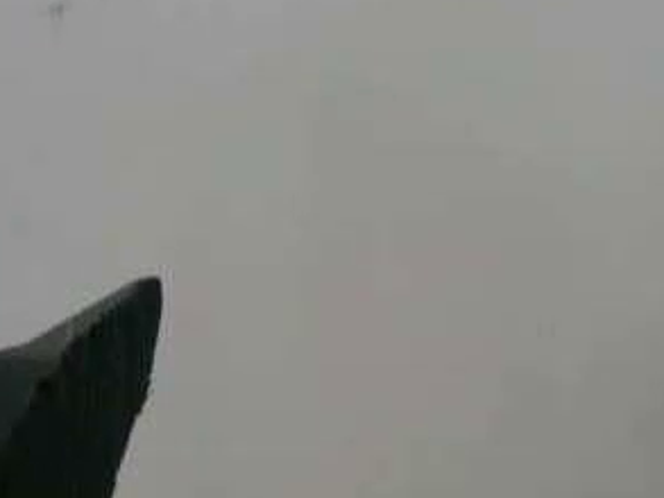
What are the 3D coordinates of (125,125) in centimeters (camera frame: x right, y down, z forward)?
(-14.6, -6.6, 54.7)

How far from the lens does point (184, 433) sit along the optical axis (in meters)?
0.556

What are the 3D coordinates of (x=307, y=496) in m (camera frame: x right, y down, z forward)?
(-0.017, 0.138, 0.542)

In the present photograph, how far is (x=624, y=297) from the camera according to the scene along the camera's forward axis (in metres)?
0.488

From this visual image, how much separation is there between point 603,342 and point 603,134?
0.106 m

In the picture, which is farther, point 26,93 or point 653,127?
point 26,93

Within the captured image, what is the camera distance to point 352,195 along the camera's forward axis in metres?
0.519

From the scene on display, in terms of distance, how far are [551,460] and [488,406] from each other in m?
0.053

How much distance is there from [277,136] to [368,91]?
0.068 metres

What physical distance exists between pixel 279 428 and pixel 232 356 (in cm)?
5.3

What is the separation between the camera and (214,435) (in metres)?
0.552

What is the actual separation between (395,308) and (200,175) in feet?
0.514

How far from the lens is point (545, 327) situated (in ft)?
1.640

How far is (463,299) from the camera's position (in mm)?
510

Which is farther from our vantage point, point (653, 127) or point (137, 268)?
point (137, 268)

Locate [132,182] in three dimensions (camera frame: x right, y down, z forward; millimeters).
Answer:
(-142, -36, 549)

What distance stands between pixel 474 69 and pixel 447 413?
0.180 meters

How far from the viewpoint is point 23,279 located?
0.570m

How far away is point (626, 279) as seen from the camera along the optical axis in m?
0.487

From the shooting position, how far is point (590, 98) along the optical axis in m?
0.484
